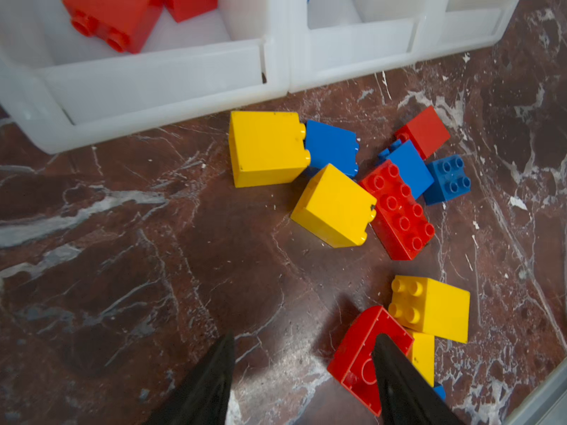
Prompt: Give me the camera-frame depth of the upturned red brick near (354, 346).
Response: Depth: 13.9 centimeters.

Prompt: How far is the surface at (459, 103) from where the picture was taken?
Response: The depth is 23.0 centimeters.

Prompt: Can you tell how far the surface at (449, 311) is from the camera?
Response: About 14.8 centimeters from the camera.

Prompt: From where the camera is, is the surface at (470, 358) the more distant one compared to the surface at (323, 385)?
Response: yes

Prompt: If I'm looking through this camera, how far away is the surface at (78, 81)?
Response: I'd estimate 10.4 centimeters.

